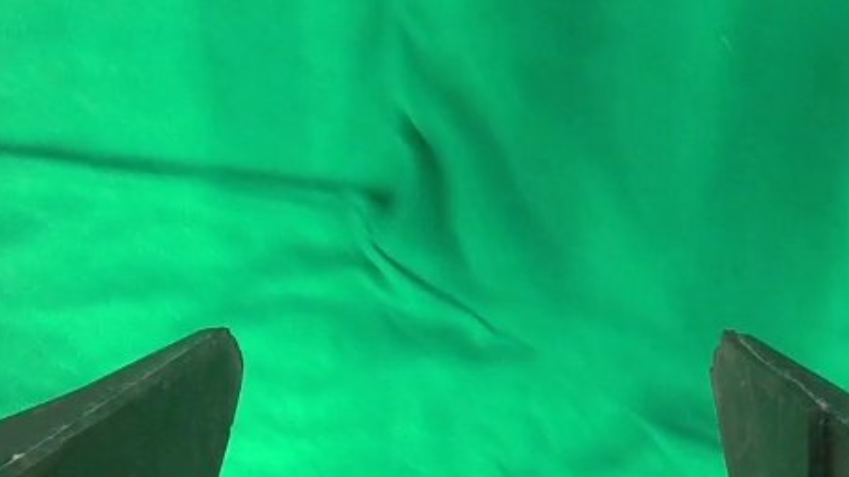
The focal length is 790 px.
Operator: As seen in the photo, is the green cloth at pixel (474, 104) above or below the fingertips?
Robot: above
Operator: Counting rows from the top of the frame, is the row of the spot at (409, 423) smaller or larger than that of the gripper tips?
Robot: larger
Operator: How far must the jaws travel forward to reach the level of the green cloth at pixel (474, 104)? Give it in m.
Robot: approx. 0.067 m
